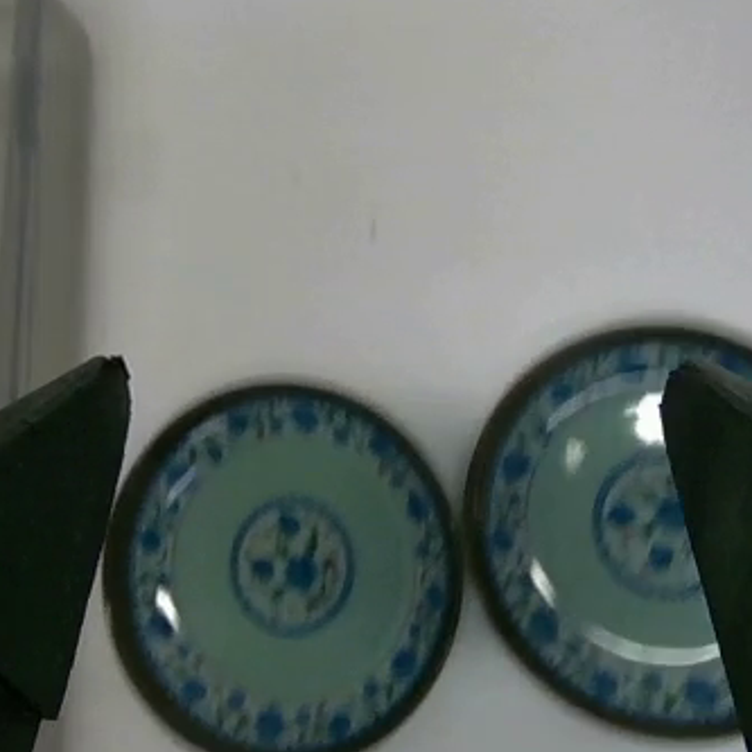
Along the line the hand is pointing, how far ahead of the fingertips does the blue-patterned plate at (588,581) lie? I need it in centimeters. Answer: 4.5 cm along the approach axis.
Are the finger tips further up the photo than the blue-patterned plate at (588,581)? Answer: Yes.
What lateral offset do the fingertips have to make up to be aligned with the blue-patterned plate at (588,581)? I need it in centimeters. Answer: 7.1 cm right.
